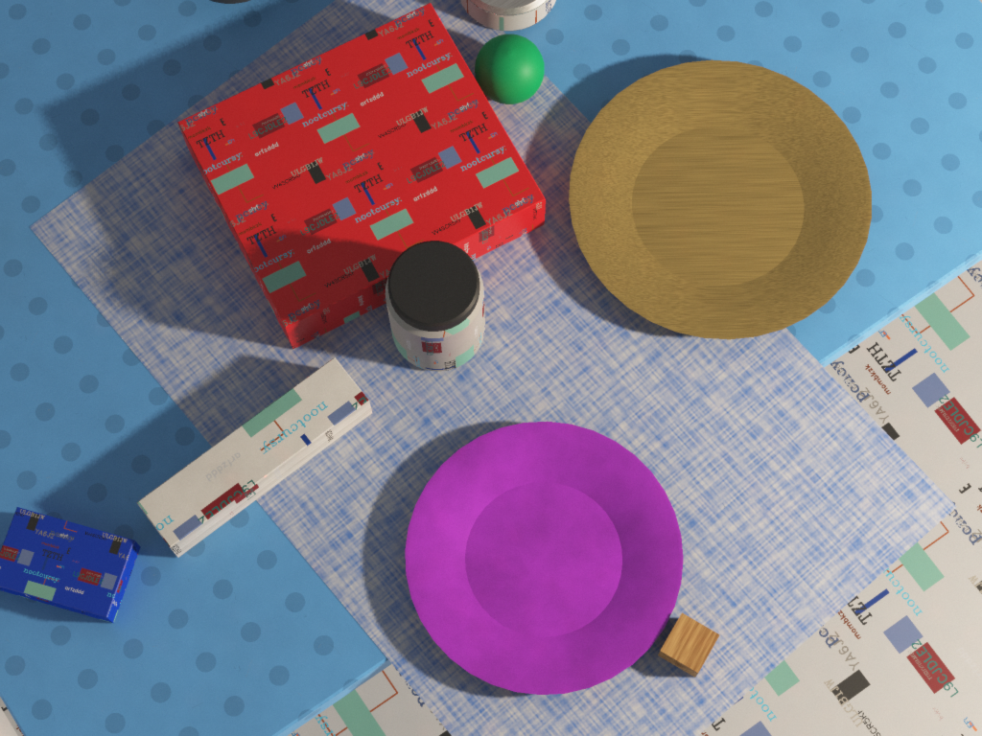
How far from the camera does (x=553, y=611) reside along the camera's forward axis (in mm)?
1361

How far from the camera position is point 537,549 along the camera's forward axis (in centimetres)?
137.6

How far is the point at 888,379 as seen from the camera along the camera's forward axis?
2111mm

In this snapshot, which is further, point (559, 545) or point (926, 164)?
point (926, 164)

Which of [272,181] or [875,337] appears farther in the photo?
[875,337]

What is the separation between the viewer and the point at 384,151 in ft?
4.674

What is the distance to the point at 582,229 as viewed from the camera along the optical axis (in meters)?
1.438

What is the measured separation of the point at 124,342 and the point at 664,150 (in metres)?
0.460

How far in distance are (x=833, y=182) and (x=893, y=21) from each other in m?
0.164

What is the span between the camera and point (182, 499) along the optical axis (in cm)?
135.7

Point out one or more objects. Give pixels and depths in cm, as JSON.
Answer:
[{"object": "ball", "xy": [509, 69], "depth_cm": 144.5}, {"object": "box", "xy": [255, 457], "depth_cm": 136.6}]

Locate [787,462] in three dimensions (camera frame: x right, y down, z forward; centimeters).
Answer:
(22.9, 7.3, 139.9)

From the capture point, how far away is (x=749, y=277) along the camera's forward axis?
144.2 centimetres

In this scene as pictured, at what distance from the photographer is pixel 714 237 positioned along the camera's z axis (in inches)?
57.19

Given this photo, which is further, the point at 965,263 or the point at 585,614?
the point at 965,263

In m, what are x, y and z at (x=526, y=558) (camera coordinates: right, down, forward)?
(0.027, 0.144, 1.374)

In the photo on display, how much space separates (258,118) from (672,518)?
17.78 inches

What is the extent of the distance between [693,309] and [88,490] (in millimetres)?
490
